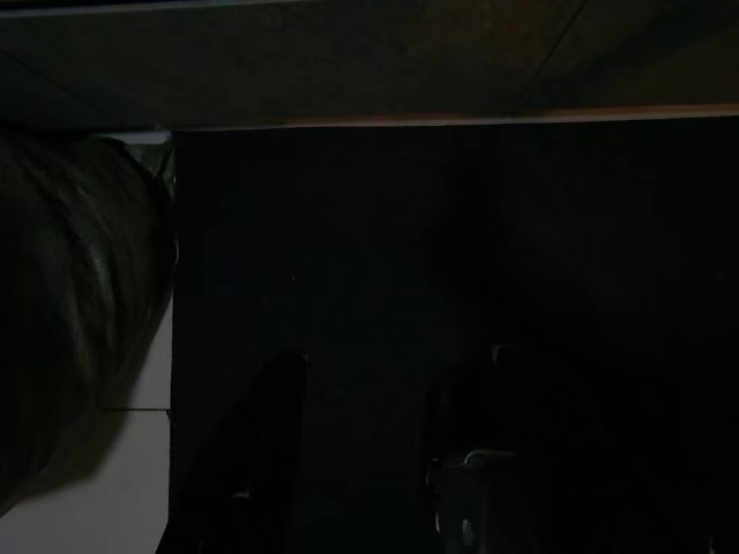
Query: Find the dark floor mat. Give the pixel, then the depth in centimeters.
Result: (463, 254), 61.6 centimetres
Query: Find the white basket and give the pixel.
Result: I can't tell, because I don't see any white basket.
